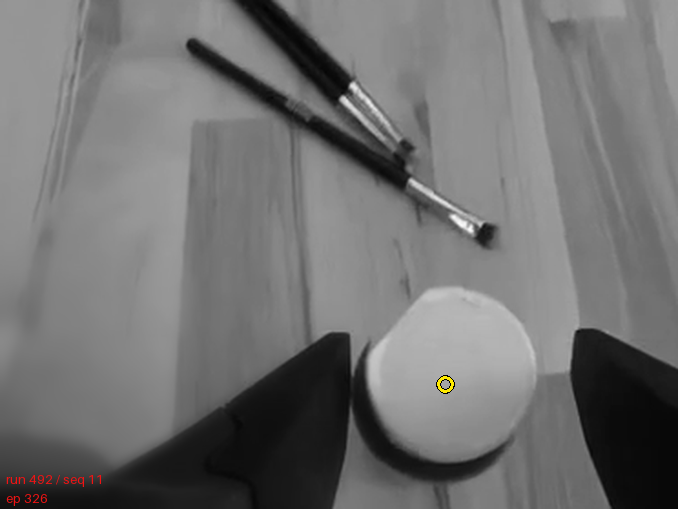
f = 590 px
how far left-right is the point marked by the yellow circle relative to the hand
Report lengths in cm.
Left 0.6 cm.
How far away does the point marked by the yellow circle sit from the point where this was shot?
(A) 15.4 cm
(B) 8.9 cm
B
